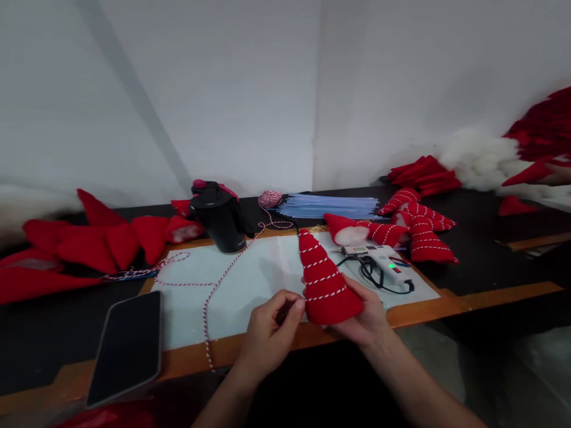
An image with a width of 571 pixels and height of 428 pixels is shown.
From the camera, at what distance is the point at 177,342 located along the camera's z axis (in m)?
0.301

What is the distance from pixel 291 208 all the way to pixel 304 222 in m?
0.092

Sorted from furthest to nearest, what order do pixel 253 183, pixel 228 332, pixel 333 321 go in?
pixel 253 183 > pixel 228 332 > pixel 333 321

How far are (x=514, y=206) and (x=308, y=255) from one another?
0.788 meters

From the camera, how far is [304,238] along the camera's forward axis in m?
0.278

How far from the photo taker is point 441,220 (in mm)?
498

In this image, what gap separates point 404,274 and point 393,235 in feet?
0.379

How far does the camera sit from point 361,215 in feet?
1.902

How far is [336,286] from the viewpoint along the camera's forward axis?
0.794ft

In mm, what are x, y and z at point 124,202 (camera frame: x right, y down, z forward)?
(-585, -55, 729)

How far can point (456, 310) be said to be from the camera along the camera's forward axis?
0.314 m

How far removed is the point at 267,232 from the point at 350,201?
0.328m

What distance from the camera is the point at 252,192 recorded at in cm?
70.8

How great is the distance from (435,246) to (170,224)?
63.3 cm

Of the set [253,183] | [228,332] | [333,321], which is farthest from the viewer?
[253,183]

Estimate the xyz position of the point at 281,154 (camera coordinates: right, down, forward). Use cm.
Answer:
(-1.3, -26.1, 62.4)

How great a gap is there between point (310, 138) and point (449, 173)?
54.2cm

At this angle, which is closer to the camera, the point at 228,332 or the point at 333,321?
the point at 333,321

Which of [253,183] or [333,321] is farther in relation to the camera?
[253,183]

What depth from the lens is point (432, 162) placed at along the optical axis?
690 mm

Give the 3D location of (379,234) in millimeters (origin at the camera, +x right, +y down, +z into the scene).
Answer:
(232, 67, 447)

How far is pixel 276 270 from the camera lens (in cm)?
40.6
